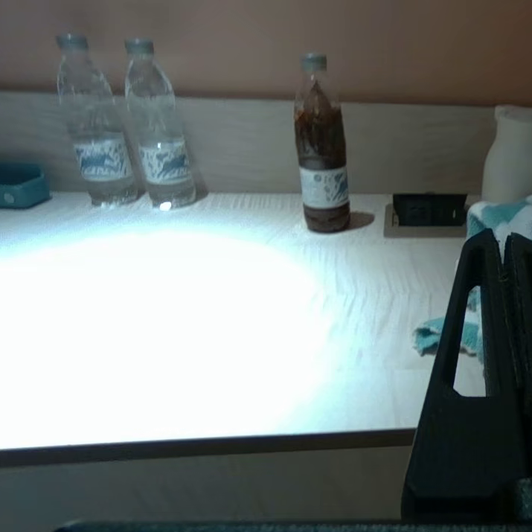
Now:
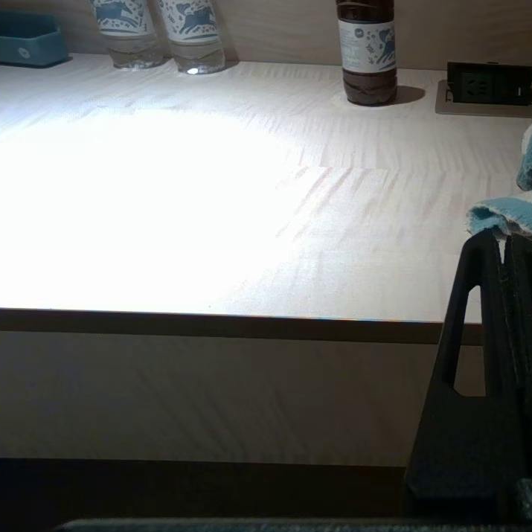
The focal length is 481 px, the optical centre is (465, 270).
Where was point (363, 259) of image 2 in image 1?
[330, 378]
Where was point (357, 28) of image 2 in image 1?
[316, 174]
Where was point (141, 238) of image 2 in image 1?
[139, 373]
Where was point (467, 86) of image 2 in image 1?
[410, 212]
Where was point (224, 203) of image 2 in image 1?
[208, 335]
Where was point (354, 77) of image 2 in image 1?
[313, 212]
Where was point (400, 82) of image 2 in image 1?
[353, 208]
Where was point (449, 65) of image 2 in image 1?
[394, 196]
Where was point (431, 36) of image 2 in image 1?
[378, 168]
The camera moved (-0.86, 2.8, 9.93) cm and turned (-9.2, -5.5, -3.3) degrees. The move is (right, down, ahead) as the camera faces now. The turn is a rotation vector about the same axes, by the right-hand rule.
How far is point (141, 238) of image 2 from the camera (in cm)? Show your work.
Match in image 1: (139, 373)
Lens distortion: small
With the camera's turn undone = (139, 373) rotated by (9.2, 5.5, 3.3) degrees = (205, 275)
Parallax in x = 205 − 141 = 64 px
Pixels from centre = 205 − 465 = -260 px
Depth = (focal length × move right − pixels from centre × move ahead) ÷ parallax = (481 × (-0.86) − (-260) × 9.93) ÷ 64 = (-413.66 − (-2581.8)) ÷ 64 = 2168.14 ÷ 64 = 33.9 cm
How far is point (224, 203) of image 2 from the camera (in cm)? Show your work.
Match in image 1: (208, 335)
Lens distortion: small
With the camera's turn undone = (208, 335) rotated by (9.2, 5.5, 3.3) degrees = (265, 243)
Parallax in x = 265 − 224 = 41 px
Pixels from centre = 265 − 465 = -200 px
Depth = (focal length × move right − pixels from centre × move ahead) ÷ parallax = (481 × (-0.86) − (-200) × 9.93) ÷ 41 = (-413.66 − (-1986)) ÷ 41 = 1572.34 ÷ 41 = 38.3 cm
